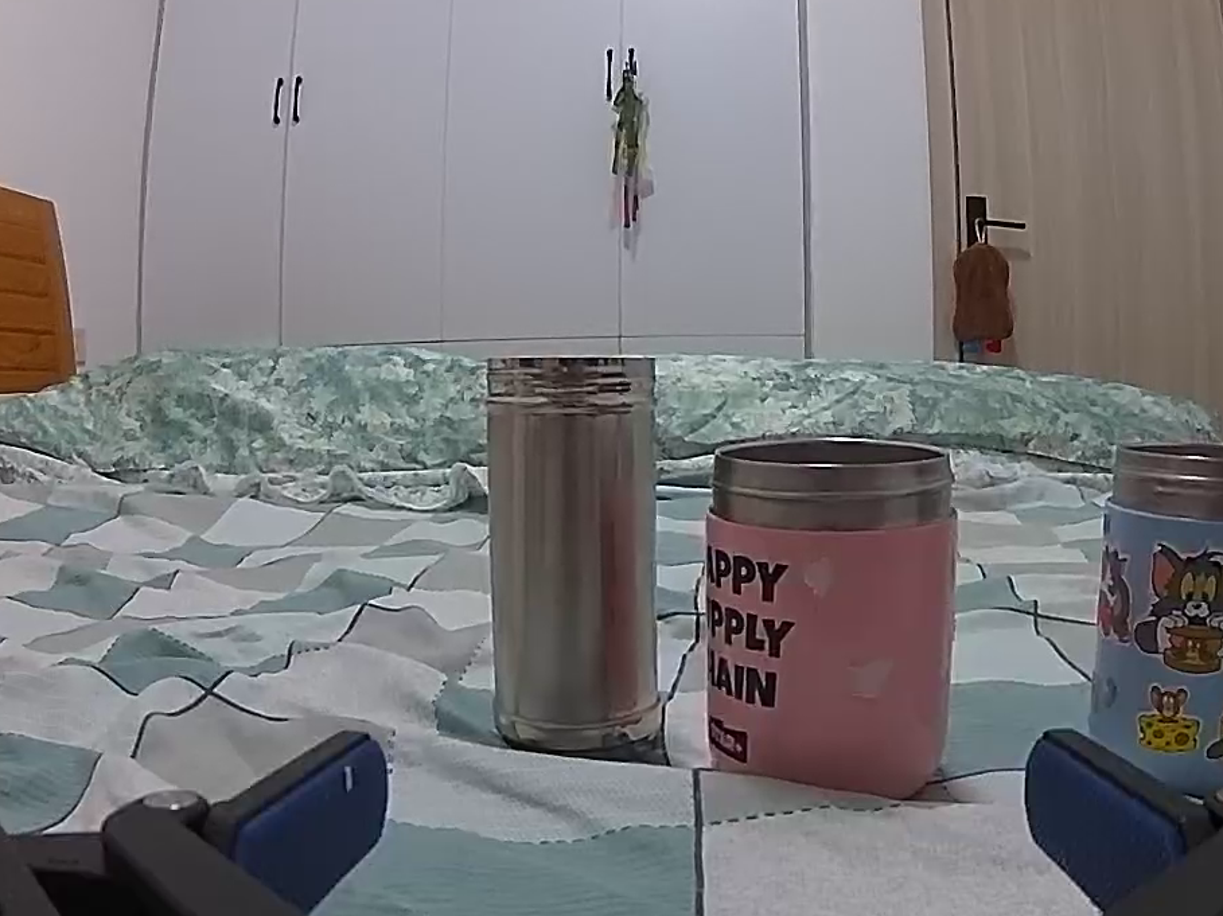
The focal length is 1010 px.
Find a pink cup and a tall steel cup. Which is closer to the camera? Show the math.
Pink cup: pixel (828, 618), depth ≈ 30.2 cm
Tall steel cup: pixel (572, 550), depth ≈ 35.8 cm
Depths: 30.2 < 35.8
Closer: pink cup
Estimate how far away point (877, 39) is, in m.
2.362
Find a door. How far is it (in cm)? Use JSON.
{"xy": [1091, 132], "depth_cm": 239.0}
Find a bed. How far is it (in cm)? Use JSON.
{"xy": [41, 618], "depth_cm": 54.8}
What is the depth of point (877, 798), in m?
0.292
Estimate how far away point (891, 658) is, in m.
0.307
